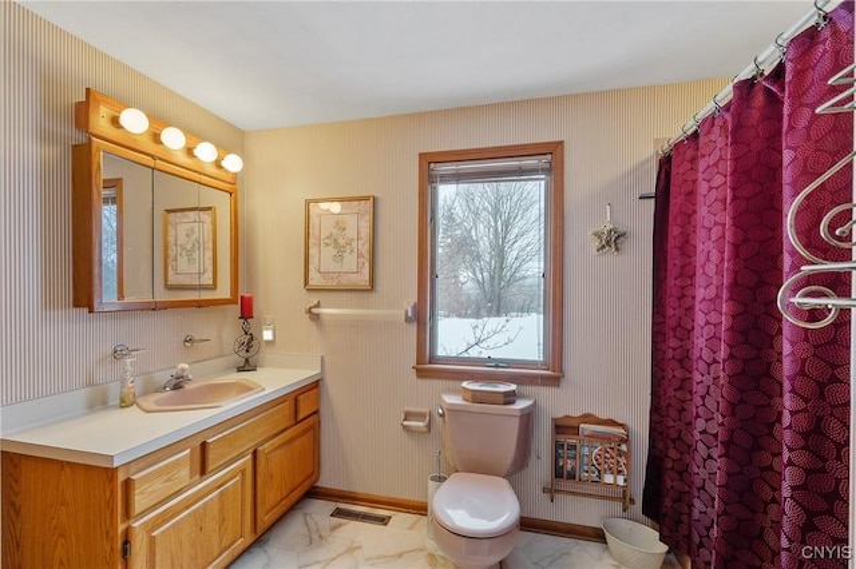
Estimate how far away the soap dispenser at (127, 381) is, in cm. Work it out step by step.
Opposite edges: (130, 355), (126, 407)
Physical size ≈ 23.5 cm
Size in the image = √((130 − 126)² + (407 − 355)²) = 52 px
Focal length ≈ 400 px
Depth = focal length × physical size / size in the image = 400 × 23.5 / 52 = 180.8 cm
